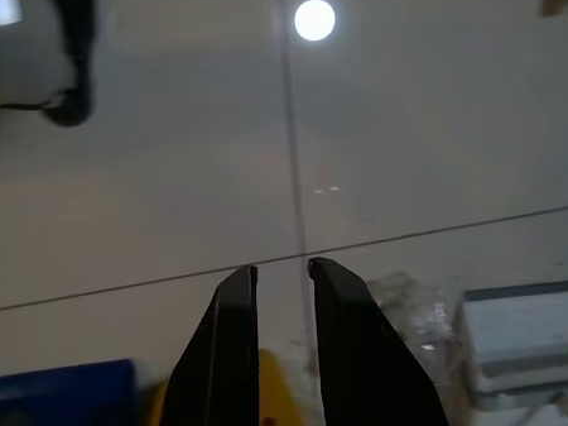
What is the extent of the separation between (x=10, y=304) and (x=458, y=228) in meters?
0.601

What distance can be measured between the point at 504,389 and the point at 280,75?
0.510 m

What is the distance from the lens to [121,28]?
556 millimetres

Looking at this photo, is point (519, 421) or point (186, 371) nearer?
point (186, 371)

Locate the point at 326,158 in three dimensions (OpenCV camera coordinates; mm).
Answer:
(53, -70, 659)

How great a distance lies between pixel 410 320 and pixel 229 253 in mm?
261

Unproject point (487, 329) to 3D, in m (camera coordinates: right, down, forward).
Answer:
(0.291, 0.166, 0.770)

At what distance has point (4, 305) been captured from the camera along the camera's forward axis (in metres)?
0.632

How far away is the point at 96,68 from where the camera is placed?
0.566 metres

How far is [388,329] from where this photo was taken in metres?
0.085

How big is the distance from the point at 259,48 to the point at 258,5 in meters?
0.048

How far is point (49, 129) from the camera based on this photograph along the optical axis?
579mm

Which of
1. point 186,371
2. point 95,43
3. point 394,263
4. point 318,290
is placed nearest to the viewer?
point 186,371

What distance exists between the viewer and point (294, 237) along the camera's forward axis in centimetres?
68.4

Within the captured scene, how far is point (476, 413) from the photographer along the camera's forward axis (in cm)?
72.2

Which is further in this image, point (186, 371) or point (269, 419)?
point (269, 419)

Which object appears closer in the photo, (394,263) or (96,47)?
(96,47)

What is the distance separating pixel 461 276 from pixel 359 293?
2.287 feet

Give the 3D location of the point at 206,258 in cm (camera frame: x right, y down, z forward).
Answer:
(-10.3, 5.9, 67.1)

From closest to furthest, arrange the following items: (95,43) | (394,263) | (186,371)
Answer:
(186,371)
(95,43)
(394,263)

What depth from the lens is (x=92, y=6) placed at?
0.532 m

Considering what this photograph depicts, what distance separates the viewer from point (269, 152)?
2.106 feet
